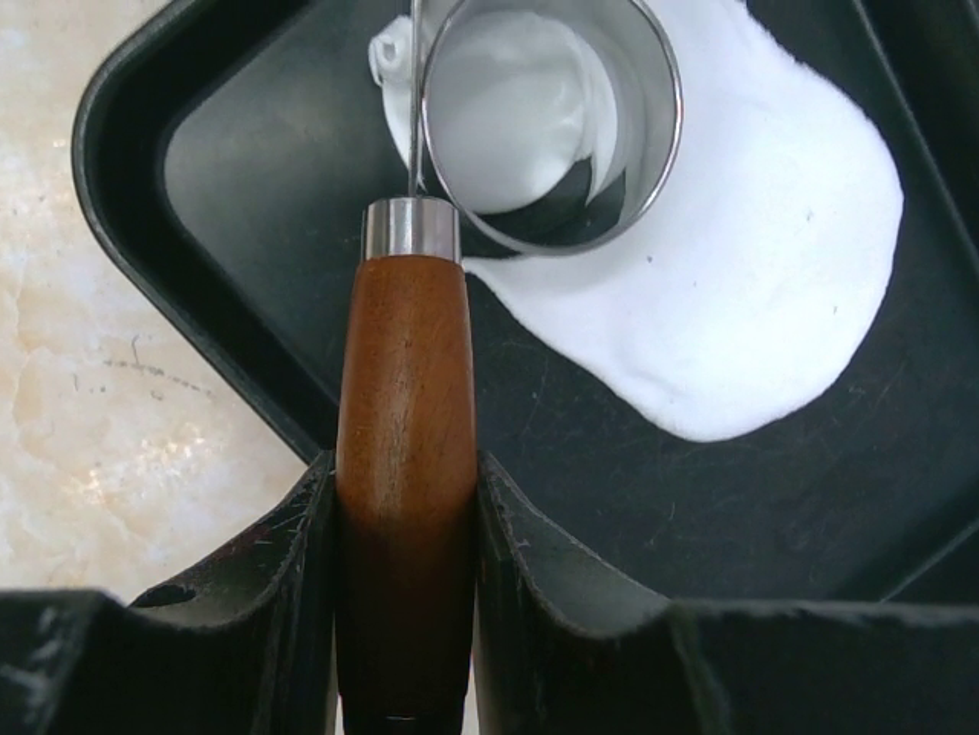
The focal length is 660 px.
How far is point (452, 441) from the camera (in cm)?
11.2
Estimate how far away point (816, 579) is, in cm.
26.9
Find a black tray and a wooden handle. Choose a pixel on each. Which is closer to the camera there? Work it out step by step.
Black tray: pixel (898, 496), depth: about 26.5 cm
Wooden handle: pixel (407, 432), depth: about 11.0 cm
Depths: 11.0 < 26.5
Answer: wooden handle
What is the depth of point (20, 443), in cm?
20.2
